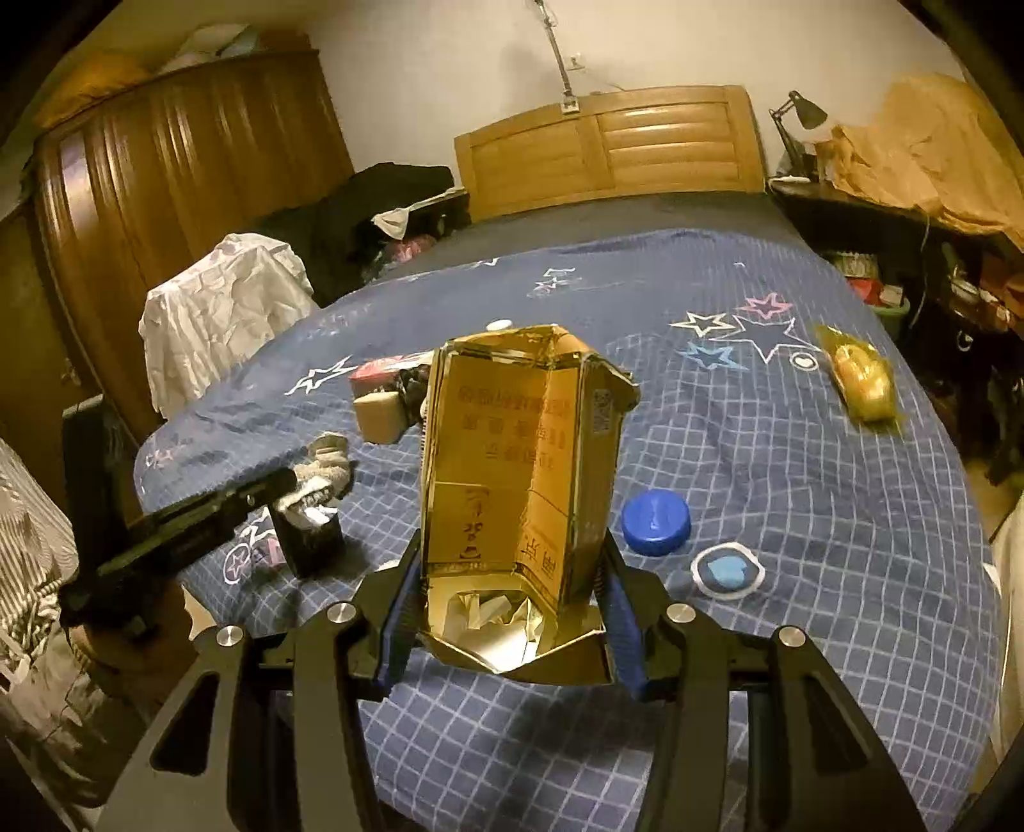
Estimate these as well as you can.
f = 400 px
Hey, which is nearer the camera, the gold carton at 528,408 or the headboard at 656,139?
gold carton
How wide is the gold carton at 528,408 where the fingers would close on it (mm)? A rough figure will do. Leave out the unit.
48
